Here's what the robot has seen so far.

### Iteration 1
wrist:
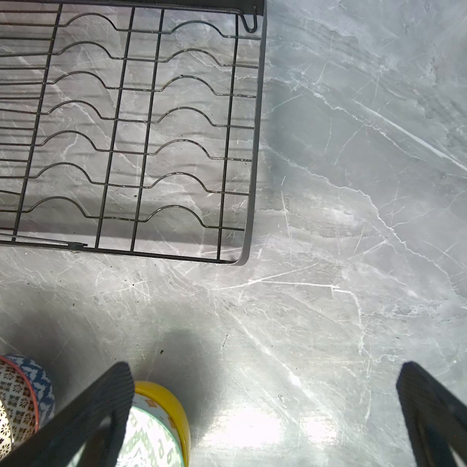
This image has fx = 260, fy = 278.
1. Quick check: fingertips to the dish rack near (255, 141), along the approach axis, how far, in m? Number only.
0.254
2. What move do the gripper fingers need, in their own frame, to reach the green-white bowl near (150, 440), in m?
0.105 to the left; 0.182 down; 0.070 forward
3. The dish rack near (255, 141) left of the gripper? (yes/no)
yes

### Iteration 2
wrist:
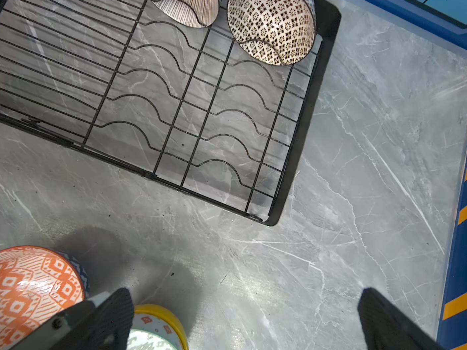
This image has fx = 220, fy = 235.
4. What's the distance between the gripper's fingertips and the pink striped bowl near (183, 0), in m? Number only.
0.362
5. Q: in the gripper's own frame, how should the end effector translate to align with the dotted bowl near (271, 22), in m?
0.034 to the right; 0.122 up

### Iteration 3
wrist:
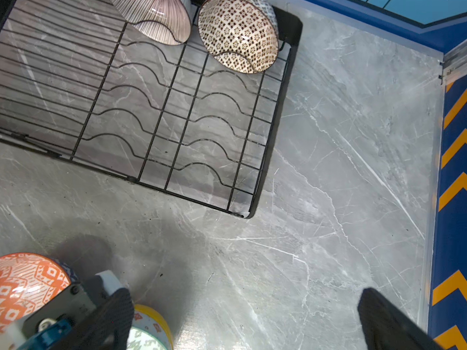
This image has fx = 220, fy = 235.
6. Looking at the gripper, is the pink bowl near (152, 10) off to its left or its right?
left
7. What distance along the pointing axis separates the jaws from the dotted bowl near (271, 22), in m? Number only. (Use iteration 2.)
0.297
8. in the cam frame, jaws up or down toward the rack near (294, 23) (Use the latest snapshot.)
up
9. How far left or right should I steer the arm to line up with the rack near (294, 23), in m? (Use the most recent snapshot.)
0.071 to the right
